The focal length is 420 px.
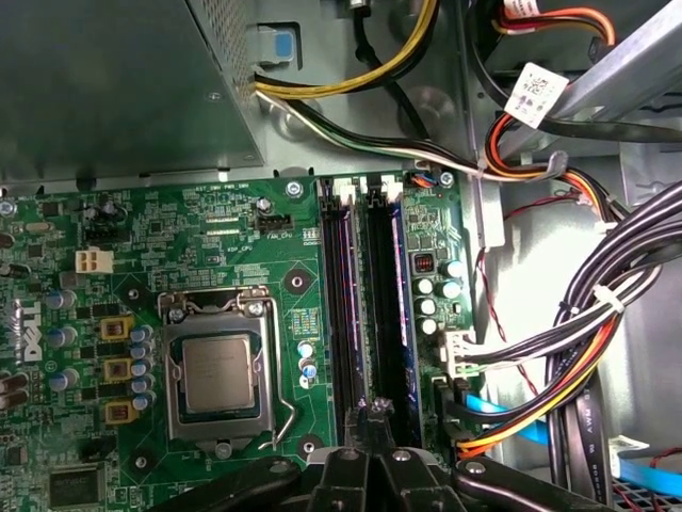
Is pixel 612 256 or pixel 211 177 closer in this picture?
pixel 612 256

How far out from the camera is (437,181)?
20.0cm

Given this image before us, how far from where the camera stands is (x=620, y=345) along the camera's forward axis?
0.713 ft

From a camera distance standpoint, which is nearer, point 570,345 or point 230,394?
point 570,345

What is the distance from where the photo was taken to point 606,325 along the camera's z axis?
5.85 inches

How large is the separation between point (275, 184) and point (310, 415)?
108 millimetres

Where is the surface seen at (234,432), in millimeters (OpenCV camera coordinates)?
(-46, 75, 185)

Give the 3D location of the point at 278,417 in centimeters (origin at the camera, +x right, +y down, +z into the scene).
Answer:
(-2.7, 7.0, 19.0)

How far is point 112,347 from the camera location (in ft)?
0.62

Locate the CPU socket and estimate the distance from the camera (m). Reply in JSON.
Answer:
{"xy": [218, 373], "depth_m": 0.187}

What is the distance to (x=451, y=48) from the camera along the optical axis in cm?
21.8

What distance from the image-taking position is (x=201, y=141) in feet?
0.56

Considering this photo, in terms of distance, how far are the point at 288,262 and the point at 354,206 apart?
40mm

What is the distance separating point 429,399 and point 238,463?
3.57 inches

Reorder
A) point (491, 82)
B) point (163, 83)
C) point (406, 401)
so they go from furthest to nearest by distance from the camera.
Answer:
point (406, 401) > point (491, 82) > point (163, 83)

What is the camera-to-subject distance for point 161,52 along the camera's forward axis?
0.353 feet

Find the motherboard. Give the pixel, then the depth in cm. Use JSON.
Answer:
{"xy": [161, 224], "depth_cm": 19.6}

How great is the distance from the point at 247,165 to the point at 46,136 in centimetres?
8.2

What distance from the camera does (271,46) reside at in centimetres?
21.5
